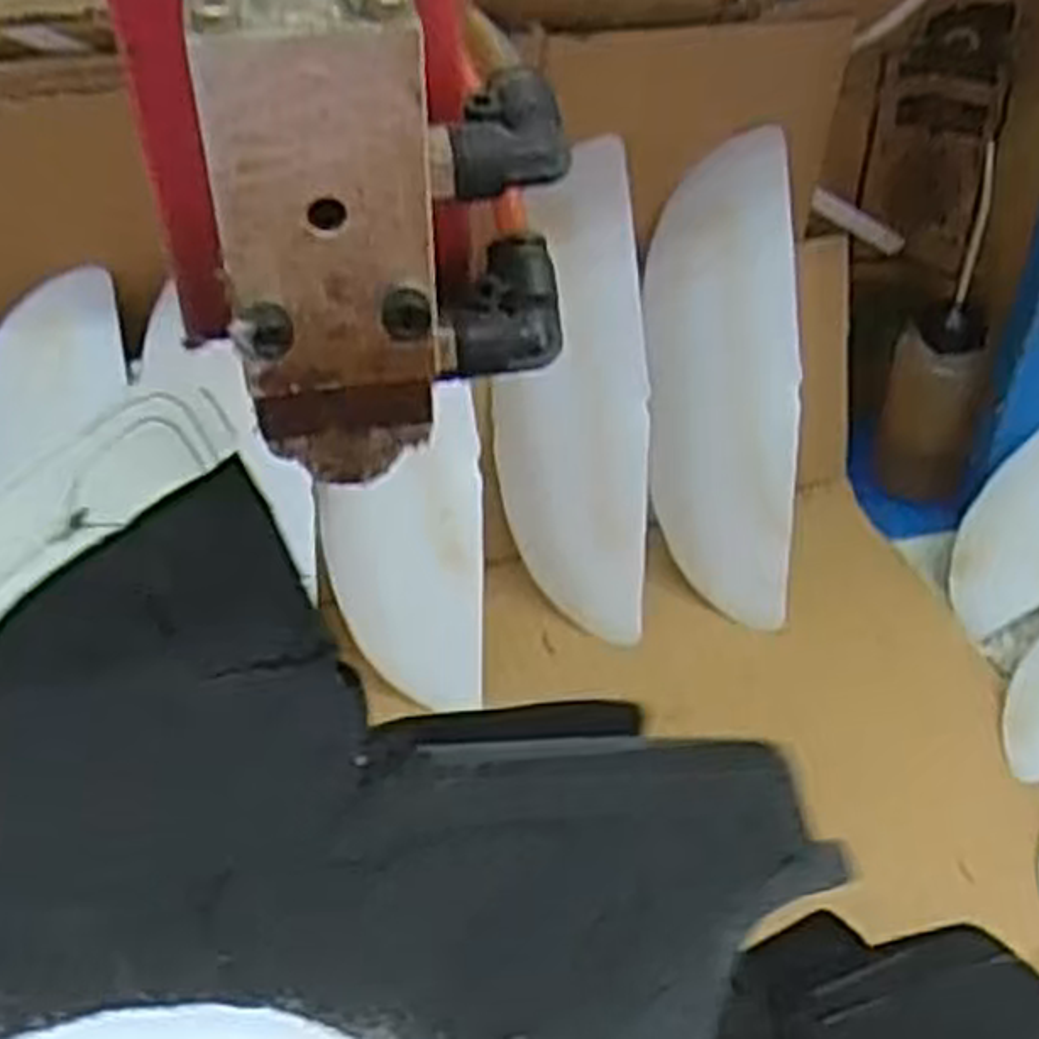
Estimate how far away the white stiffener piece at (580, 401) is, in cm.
56.9
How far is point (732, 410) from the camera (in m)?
0.578
